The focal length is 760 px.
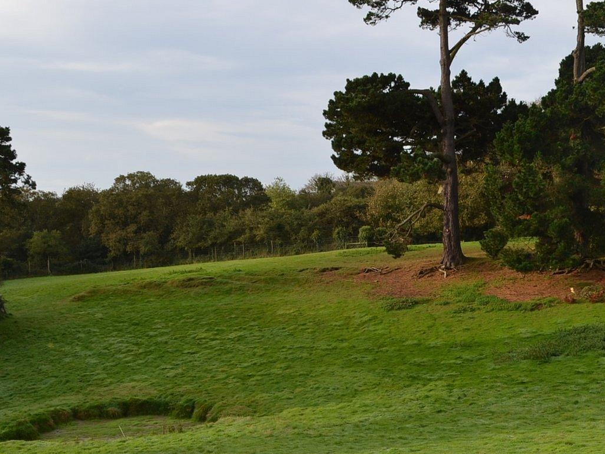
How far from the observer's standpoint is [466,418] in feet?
57.5

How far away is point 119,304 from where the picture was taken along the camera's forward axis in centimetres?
3620

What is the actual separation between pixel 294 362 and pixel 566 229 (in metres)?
11.3

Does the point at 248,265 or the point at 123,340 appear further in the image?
the point at 248,265

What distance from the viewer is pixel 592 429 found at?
15455mm

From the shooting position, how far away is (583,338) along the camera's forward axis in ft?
75.0

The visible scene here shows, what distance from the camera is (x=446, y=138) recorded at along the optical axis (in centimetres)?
3345

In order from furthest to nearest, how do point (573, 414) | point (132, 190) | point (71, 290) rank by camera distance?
point (132, 190) > point (71, 290) > point (573, 414)

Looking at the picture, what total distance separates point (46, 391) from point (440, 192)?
21152 millimetres

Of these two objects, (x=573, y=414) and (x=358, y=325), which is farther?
(x=358, y=325)

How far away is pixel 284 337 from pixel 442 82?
45.5 feet

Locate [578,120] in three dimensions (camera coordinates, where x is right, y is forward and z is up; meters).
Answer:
(10.92, 29.55, 4.22)

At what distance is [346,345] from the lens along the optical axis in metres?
26.2

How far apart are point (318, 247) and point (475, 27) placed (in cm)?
2758

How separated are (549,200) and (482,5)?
10.6 m

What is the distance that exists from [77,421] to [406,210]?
106 feet

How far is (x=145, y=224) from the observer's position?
71.2 metres

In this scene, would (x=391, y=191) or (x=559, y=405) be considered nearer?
(x=559, y=405)

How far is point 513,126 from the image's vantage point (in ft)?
98.1

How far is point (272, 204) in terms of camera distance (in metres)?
74.8

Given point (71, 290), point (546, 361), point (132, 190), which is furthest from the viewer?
point (132, 190)

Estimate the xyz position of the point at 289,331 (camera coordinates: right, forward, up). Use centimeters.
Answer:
(-47, 2890, -395)

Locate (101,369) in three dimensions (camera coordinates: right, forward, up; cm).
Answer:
(-670, 2634, -482)
